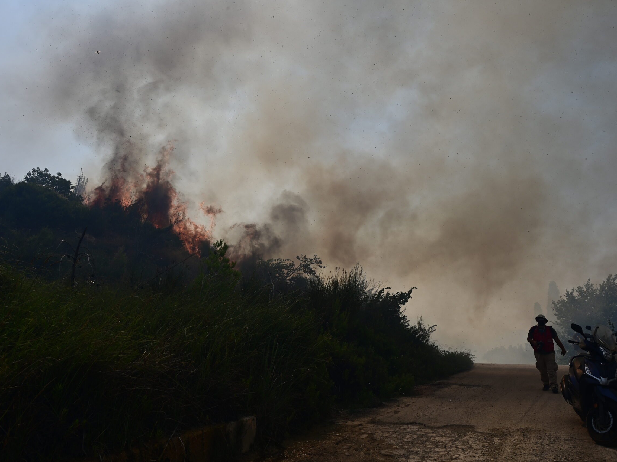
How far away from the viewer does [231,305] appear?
222 inches

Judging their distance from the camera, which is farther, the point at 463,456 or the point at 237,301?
the point at 237,301

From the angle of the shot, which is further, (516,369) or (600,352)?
(516,369)

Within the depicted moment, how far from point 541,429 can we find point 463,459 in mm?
1774

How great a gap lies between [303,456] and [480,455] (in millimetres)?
1818

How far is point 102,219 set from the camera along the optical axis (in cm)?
3911

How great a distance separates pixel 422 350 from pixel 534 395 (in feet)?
14.3

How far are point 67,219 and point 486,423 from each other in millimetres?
39664

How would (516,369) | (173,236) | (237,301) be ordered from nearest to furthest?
1. (237,301)
2. (516,369)
3. (173,236)

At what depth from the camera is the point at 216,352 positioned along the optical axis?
426 centimetres

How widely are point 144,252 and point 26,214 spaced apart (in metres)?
10.5

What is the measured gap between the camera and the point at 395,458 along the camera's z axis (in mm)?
3885

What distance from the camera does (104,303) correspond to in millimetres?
4583

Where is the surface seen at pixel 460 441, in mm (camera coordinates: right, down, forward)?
(1745, 2426, 4342)

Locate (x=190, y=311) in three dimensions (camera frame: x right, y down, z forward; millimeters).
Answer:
(-1487, 1026, 4883)

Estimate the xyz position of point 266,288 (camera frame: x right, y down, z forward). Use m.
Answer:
(-0.85, 1.18, 7.80)

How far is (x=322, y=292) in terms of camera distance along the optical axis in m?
9.07

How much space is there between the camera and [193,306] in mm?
5146

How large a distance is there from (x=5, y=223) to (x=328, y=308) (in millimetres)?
34691

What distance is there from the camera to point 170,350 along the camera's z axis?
390 centimetres

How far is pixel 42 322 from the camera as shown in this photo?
3.30 metres

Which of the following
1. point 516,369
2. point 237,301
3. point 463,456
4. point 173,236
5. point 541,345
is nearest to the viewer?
point 463,456
